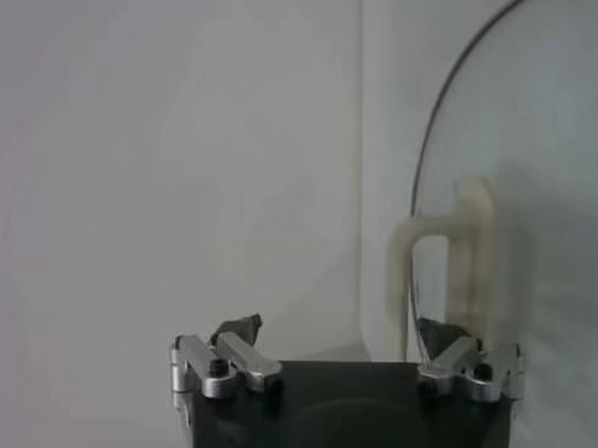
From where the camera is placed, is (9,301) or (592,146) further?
(9,301)

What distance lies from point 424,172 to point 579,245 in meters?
0.156

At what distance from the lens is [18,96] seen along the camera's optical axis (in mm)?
459

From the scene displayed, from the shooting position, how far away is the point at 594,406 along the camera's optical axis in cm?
14.3

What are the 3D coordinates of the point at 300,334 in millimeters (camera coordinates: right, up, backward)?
(3, -158, -575)

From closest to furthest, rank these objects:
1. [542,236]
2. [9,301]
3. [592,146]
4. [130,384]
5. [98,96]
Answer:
[592,146] → [542,236] → [98,96] → [9,301] → [130,384]

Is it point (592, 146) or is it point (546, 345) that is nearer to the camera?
point (592, 146)

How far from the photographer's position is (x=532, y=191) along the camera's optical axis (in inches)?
6.72

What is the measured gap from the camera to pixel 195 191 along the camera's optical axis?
20.01 inches

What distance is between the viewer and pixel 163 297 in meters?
0.548

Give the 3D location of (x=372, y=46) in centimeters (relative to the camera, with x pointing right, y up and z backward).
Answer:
(7.8, 18.8, -42.1)

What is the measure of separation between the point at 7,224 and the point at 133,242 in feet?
0.479

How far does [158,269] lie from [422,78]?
402 mm

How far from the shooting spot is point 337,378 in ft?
0.508

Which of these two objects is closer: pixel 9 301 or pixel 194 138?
pixel 194 138

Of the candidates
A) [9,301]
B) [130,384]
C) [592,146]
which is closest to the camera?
[592,146]

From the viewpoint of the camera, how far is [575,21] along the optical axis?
0.143 m

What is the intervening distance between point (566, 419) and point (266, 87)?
427mm

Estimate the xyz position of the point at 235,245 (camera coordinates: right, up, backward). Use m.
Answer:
(-0.082, -0.028, -0.531)

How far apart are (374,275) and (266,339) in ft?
0.643

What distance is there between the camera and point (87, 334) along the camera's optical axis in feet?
1.833

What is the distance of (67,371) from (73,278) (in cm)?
14.6

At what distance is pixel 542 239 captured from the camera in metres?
0.165
